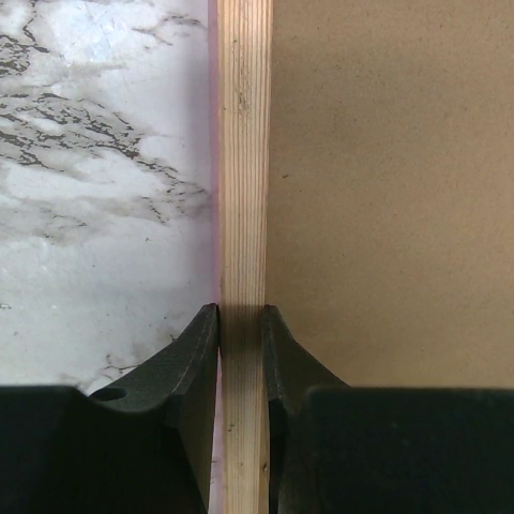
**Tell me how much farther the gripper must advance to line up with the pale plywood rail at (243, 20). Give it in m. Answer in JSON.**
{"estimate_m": 0.048}

